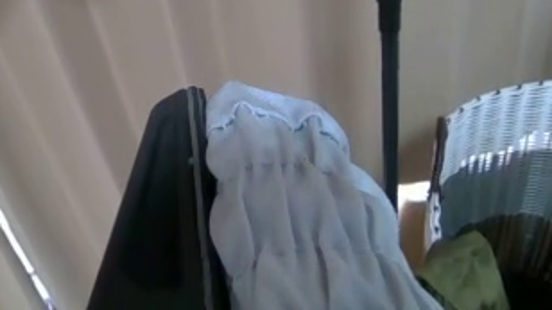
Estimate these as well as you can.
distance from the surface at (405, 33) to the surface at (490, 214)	15.2 inches
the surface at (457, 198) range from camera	45.4 inches
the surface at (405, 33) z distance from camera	46.3 inches
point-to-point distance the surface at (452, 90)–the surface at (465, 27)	5.8 inches
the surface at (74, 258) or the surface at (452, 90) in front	The surface at (74, 258)
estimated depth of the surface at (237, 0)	37.6 inches
